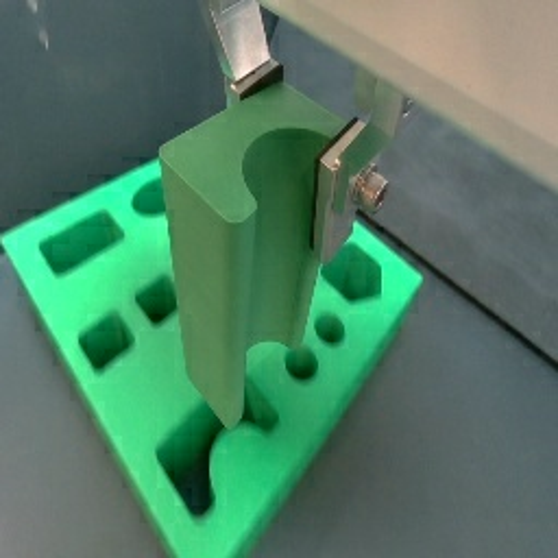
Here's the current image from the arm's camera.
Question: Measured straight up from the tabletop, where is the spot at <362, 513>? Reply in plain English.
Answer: Relative to the tabletop, the height of the spot at <362, 513> is 0.0 centimetres.

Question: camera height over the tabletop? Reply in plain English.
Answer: The camera is 23.0 centimetres above the tabletop.

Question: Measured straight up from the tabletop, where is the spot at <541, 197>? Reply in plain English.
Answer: Relative to the tabletop, the height of the spot at <541, 197> is 7.8 centimetres.

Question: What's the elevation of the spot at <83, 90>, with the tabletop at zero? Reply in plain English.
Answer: Relative to the tabletop, the height of the spot at <83, 90> is 7.6 centimetres.

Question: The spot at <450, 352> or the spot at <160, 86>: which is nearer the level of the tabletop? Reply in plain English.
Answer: Of the spot at <450, 352> and the spot at <160, 86>, the spot at <450, 352> is lower.

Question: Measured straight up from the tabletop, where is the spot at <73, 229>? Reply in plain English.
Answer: Relative to the tabletop, the height of the spot at <73, 229> is 4.4 centimetres.

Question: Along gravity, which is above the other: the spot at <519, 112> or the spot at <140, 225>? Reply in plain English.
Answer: Of the spot at <519, 112> and the spot at <140, 225>, the spot at <519, 112> is higher.

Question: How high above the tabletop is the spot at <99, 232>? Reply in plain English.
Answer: Measured up from the tabletop, the spot at <99, 232> is at 3.3 centimetres.

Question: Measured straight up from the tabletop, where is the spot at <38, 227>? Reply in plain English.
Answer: The spot at <38, 227> is 4.8 centimetres above the tabletop.

